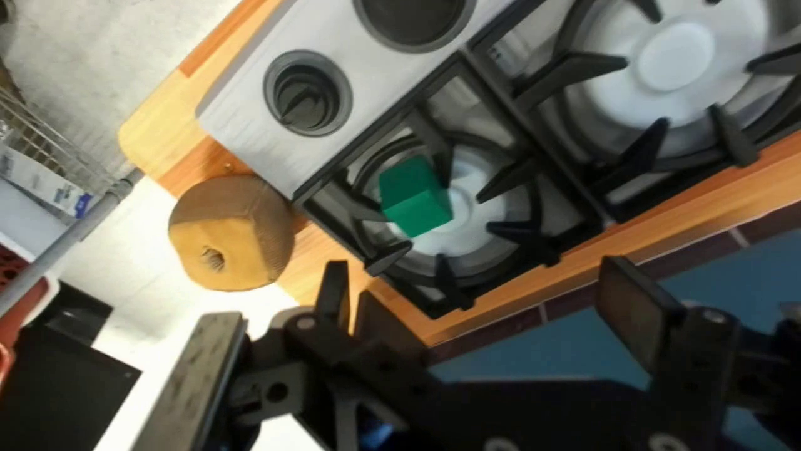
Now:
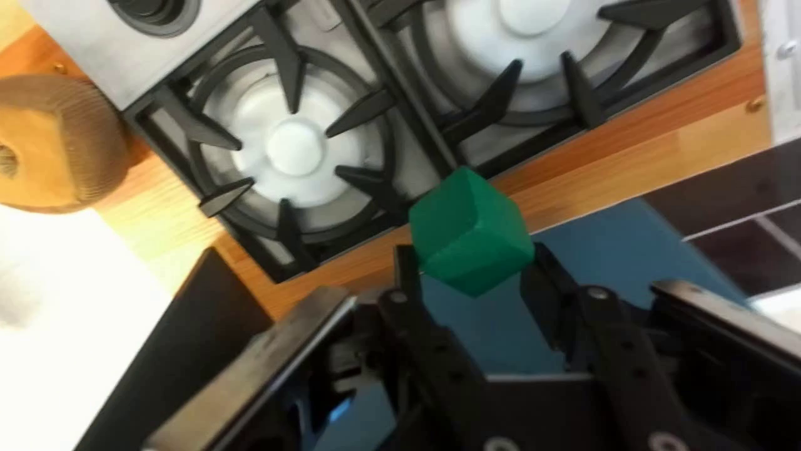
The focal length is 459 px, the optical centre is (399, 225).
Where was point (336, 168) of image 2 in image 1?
[488, 224]
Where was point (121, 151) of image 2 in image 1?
[290, 228]
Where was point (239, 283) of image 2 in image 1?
[391, 317]
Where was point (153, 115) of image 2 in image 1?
[316, 199]
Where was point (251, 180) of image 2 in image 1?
[410, 243]
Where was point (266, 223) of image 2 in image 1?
[424, 274]
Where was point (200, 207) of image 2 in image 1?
[365, 268]
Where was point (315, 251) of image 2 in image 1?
[467, 290]
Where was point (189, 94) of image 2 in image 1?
[349, 180]
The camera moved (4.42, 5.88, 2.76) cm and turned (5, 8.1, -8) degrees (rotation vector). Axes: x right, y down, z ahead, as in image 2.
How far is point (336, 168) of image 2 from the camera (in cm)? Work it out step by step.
Same point in image 1: (488, 224)
Lens distortion: small
With the camera's turn undone = (488, 224) rotated by (-5, -8.1, 8) degrees = (419, 272)
Disparity in y = 272 - 168 = 104 px
Pixels from centre = 272 - 225 = 47 px
Depth = (focal length * move down - pixels from centre * move ahead) / disparity = (459 * 5.88 - 47 * 2.76) / 104 = (2698.92 - 129.72) / 104 = 2569.2 / 104 = 24.7 cm
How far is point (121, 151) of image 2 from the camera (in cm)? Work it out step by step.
Same point in image 1: (290, 228)
Lens distortion: small
With the camera's turn undone = (290, 228) rotated by (-5, -8.1, 8) degrees = (216, 249)
Disparity in y = 249 - 151 = 98 px
Pixels from centre = 249 - 225 = 24 px
Depth = (focal length * move down - pixels from centre * move ahead) / disparity = (459 * 5.88 - 24 * 2.76) / 98 = (2698.92 - 66.24) / 98 = 2632.68 / 98 = 26.9 cm
